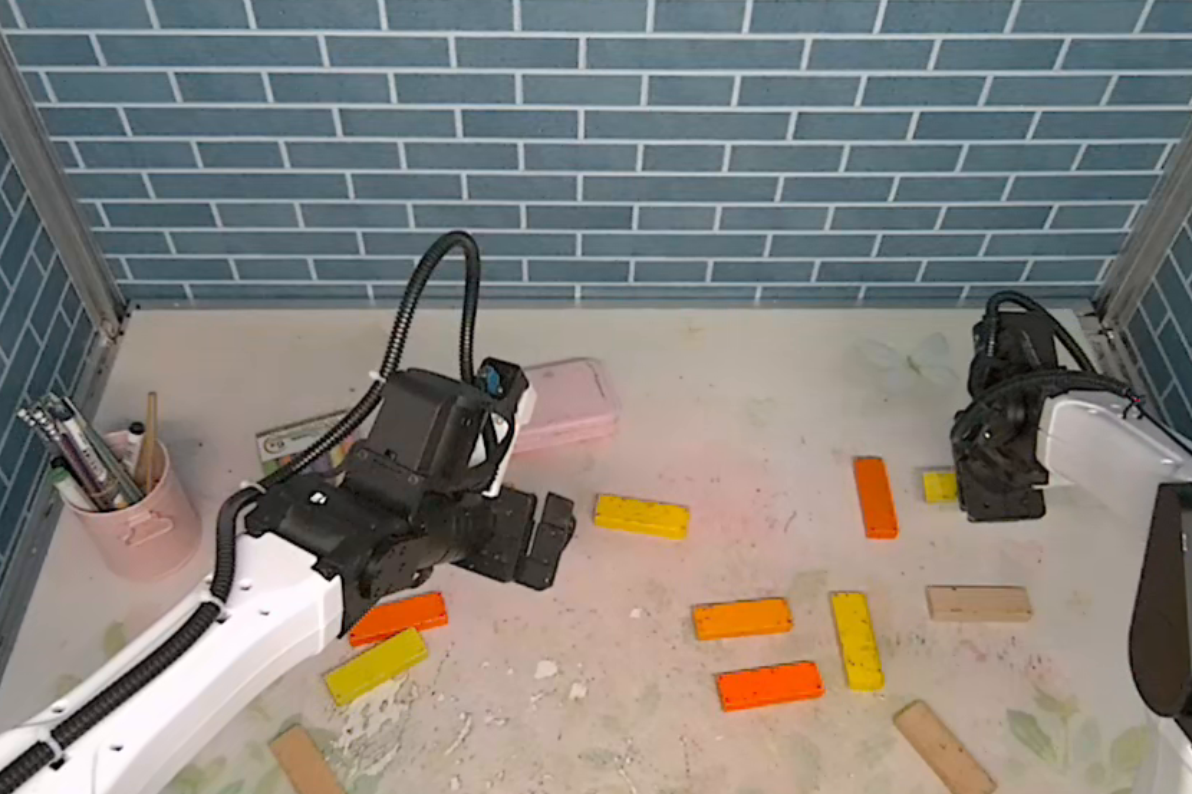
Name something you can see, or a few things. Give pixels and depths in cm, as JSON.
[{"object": "wooden block right low", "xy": [962, 777], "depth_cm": 88.4}, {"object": "wooden block", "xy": [320, 793], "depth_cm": 87.7}, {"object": "orange block centre low", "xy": [777, 682], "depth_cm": 93.8}, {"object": "pens in cup", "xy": [99, 475], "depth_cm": 94.3}]
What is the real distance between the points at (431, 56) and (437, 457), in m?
0.530
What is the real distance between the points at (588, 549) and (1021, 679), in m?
0.410
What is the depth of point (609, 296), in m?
1.272
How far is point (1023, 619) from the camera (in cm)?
98.5
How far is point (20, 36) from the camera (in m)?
1.003
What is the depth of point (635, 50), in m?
1.018
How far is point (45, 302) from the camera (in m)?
1.139
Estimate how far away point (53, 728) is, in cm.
45.5
